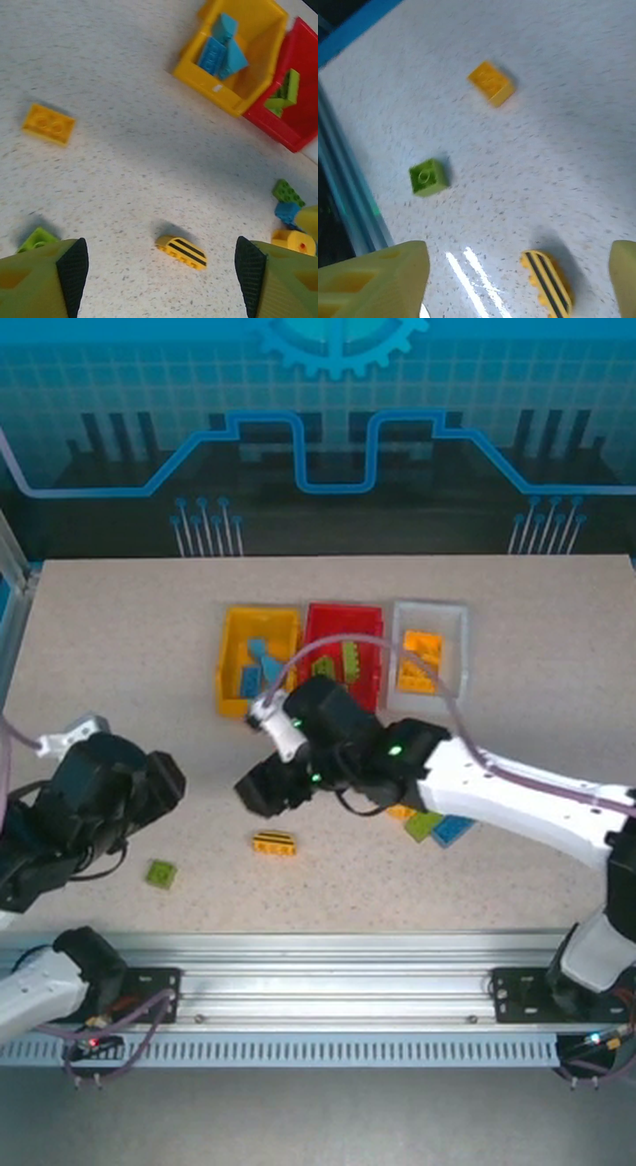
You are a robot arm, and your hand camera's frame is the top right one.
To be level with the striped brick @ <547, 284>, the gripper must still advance 81 mm.
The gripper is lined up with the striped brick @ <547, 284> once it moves 25 mm to the right and 118 mm down.
